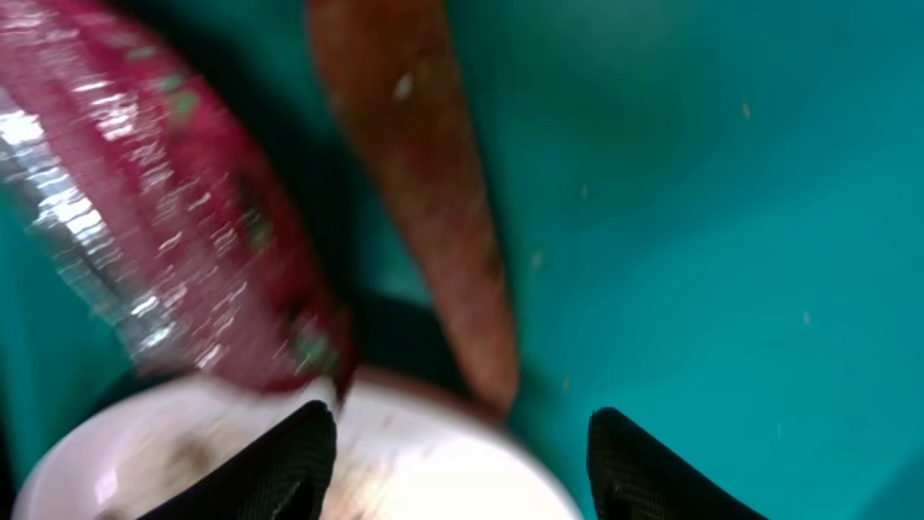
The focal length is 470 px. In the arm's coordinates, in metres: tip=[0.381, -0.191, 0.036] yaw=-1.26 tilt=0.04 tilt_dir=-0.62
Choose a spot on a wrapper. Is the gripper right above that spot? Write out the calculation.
Wrapper: at (136, 174)
Going straight down, the gripper lands at: (456, 346)
Offset right in the image: about -0.060 m
Offset up in the image: about 0.049 m
Image right, in the arm's axes = (cos(yaw), sin(yaw)) = (cos(-1.26), sin(-1.26)) = (0.306, -0.952)
Image up, in the arm's axes = (-sin(yaw), cos(yaw)) = (0.952, 0.306)
Move = offset right * image right + offset up * image up = -0.060 * (0.306, -0.952) + 0.049 * (0.952, 0.306) = (0.028, 0.072) m
New position = tip + move = (0.381, -0.191) + (0.028, 0.072) = (0.409, -0.119) m
Distance to move = sqrt(0.028^2 + 0.072^2) = 0.077 m
Lined up (within 0.02 m)? 0.077 >= 0.02, so no
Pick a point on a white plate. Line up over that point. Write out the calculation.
White plate: at (428, 464)
Going straight down, the gripper lands at: (456, 346)
Offset right in the image: about -0.009 m
Offset up in the image: about -0.051 m
Image right, in the arm's axes = (cos(yaw), sin(yaw)) = (cos(-1.26), sin(-1.26)) = (0.306, -0.952)
Image up, in the arm's axes = (-sin(yaw), cos(yaw)) = (0.952, 0.306)
Move = offset right * image right + offset up * image up = -0.009 * (0.306, -0.952) + (-0.051) * (0.952, 0.306) = (-0.051, -0.007) m
New position = tip + move = (0.381, -0.191) + (-0.051, -0.007) = (0.330, -0.198) m
Distance to move = sqrt((-0.051)^2 + (-0.007)^2) = 0.051 m
Lined up before moving (within 0.02 m)? 0.051 >= 0.02, so no
